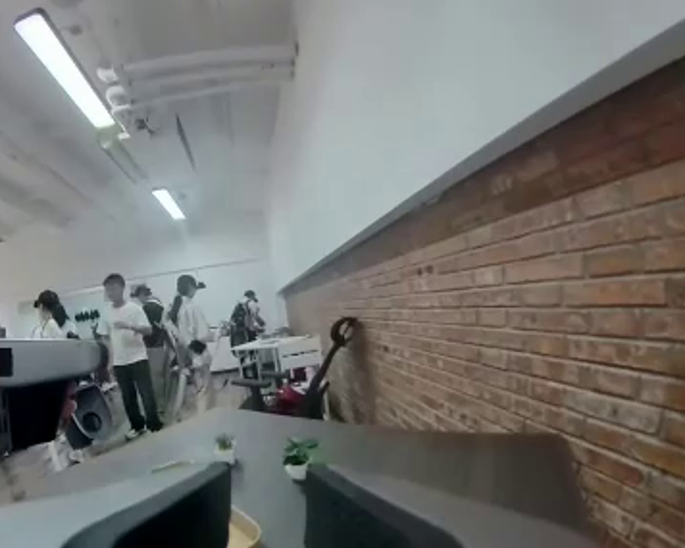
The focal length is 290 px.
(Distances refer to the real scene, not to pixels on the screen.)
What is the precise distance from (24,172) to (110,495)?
4771mm

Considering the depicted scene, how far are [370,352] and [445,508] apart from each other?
1729 millimetres

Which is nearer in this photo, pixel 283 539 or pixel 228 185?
pixel 283 539

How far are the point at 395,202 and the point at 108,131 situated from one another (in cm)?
249.3

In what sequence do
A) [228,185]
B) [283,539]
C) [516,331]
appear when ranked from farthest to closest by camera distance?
[228,185] → [516,331] → [283,539]

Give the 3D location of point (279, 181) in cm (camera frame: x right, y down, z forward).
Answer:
(-67.4, -106.1, 321.7)

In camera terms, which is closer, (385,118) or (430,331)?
(385,118)

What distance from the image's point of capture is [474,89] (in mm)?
613

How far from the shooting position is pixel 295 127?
7.250 ft

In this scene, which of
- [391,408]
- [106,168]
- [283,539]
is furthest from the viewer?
[106,168]

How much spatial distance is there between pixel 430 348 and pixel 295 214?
1942mm

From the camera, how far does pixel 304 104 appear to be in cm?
185.5

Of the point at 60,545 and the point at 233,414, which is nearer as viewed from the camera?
the point at 60,545

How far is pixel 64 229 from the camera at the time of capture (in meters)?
3.90

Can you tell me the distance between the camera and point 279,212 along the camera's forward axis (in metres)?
3.57

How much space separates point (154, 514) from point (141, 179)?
12.450 ft

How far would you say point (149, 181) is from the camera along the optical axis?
2.95 metres

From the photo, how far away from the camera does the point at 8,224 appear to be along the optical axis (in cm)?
298.0

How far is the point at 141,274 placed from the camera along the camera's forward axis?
451.4 cm

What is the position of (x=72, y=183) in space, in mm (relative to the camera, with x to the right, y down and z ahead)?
(-3789, -1528, 3047)

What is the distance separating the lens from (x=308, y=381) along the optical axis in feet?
8.04

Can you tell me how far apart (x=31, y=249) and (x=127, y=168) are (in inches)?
140.42

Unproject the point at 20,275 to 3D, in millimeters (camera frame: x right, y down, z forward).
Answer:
(-5733, -245, 3256)
